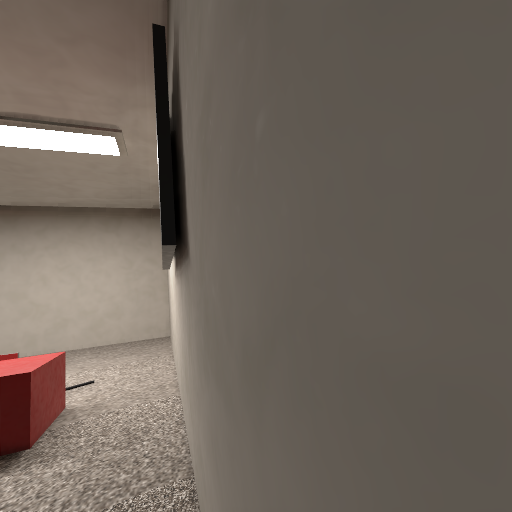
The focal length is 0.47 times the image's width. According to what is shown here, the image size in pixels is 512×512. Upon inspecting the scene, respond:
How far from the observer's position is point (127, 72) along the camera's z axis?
2590 mm

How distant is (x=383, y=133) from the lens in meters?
0.151

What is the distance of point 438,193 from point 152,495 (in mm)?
1903

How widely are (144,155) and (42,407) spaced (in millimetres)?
3522

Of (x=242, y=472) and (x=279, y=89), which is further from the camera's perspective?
(x=242, y=472)

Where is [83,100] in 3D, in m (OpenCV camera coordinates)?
(-1.953, -1.760, 2.901)

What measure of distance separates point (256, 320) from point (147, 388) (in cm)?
318.2

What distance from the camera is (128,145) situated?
3.836 meters

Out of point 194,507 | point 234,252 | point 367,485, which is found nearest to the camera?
point 367,485

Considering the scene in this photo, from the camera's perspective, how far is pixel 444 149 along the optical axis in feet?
0.391

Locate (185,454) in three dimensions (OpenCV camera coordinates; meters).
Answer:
(-0.462, 1.300, 1.678)

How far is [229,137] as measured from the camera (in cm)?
46.8

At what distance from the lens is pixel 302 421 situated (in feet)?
0.842

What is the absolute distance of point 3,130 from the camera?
10.175 ft

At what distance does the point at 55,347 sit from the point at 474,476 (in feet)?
24.117

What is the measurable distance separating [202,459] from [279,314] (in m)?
1.125

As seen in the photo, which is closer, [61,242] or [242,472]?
[242,472]

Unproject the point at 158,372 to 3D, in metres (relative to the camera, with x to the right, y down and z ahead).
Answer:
(-1.332, 1.591, 3.501)

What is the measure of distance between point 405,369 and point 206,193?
0.660m

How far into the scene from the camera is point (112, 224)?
6337mm

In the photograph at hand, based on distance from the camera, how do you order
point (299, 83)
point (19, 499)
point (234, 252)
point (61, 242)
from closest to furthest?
point (299, 83), point (234, 252), point (19, 499), point (61, 242)

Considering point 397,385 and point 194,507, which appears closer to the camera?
point 397,385

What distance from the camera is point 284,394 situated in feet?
0.963
